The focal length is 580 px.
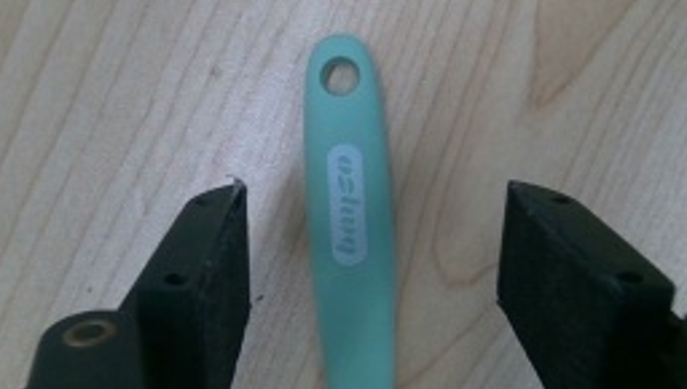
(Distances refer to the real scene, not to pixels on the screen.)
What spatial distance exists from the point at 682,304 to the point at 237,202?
0.323ft

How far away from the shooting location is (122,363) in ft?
0.203

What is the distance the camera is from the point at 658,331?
7.1cm

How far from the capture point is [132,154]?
12.9cm

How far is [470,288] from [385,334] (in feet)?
0.071

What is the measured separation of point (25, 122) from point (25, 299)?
0.136 feet

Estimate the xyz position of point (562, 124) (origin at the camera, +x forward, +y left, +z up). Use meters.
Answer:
(0.125, -0.046, 0.015)

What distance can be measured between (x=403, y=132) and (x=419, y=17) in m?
0.024

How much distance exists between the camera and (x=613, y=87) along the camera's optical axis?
0.408 feet

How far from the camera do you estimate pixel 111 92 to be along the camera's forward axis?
5.03 inches

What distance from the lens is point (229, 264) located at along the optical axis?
89 mm

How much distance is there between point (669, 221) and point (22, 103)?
0.144m

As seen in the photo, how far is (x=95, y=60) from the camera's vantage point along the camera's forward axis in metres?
0.127

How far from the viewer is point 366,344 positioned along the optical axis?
4.88 inches

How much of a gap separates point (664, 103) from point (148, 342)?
0.112m

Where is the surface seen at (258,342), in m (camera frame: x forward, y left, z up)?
(0.132, 0.019, -0.034)

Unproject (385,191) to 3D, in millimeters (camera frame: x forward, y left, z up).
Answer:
(121, -8, 1)

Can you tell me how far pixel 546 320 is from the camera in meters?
0.086
